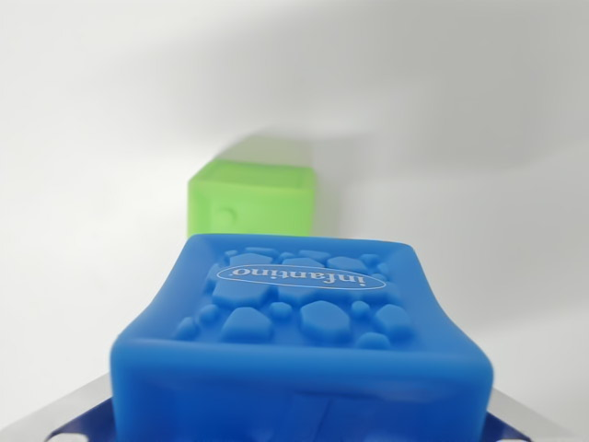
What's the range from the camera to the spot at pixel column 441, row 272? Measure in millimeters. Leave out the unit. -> 261
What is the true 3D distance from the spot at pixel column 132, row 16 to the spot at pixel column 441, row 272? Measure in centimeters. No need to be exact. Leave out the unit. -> 21
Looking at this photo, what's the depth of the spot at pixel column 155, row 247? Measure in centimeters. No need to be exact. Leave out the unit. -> 26
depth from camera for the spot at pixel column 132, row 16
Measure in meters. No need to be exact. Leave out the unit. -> 0.23
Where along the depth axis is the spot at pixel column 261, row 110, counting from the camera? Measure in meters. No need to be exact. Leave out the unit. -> 0.24
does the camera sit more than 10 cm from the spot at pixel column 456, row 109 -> yes
